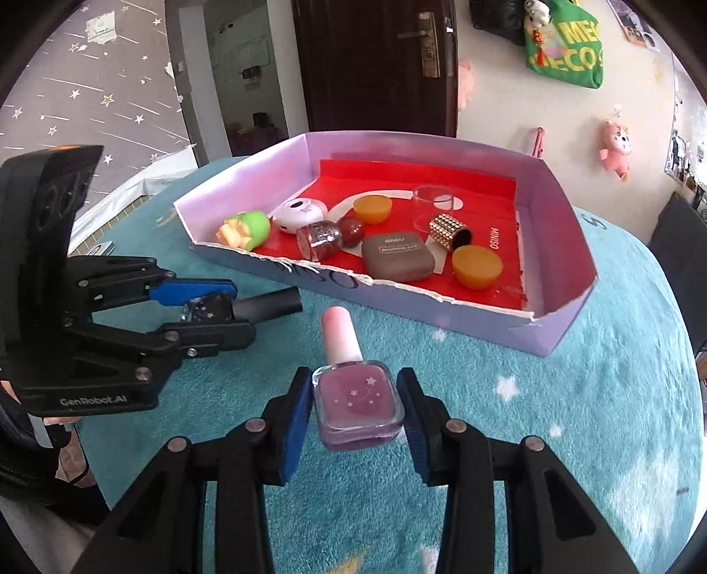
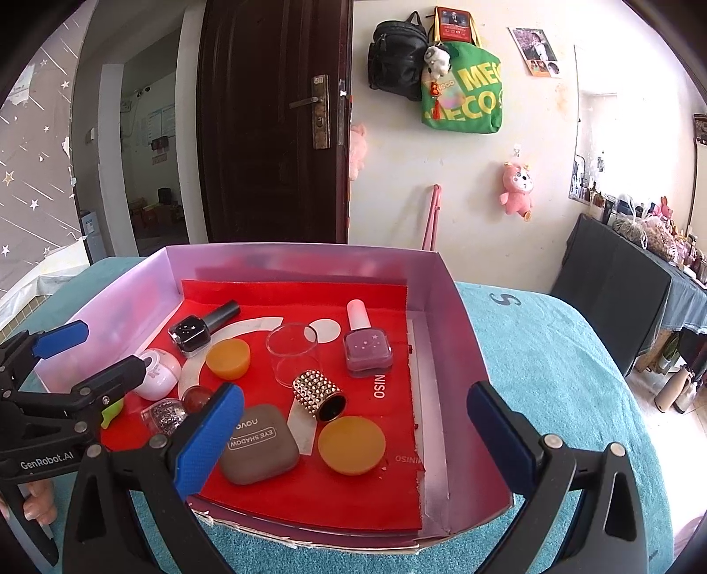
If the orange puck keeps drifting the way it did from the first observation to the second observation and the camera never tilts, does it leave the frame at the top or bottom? Bottom.
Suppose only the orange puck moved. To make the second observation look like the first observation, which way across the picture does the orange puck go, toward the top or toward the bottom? Toward the top.
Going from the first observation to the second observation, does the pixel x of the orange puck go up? No.
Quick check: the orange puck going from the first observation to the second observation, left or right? Left.
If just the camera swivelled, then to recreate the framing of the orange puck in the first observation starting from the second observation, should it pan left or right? Left.
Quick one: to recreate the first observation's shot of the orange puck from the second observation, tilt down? Yes.
